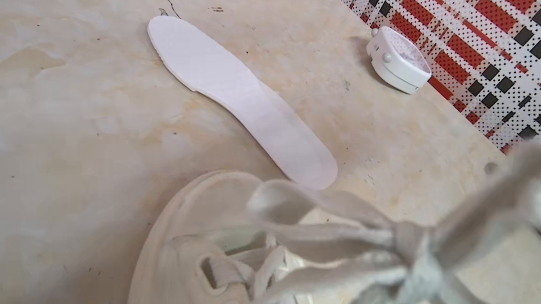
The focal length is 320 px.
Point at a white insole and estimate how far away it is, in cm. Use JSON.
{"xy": [199, 62], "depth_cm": 33.2}
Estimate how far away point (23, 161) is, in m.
0.21
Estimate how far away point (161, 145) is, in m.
0.26
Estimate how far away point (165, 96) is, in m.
0.29
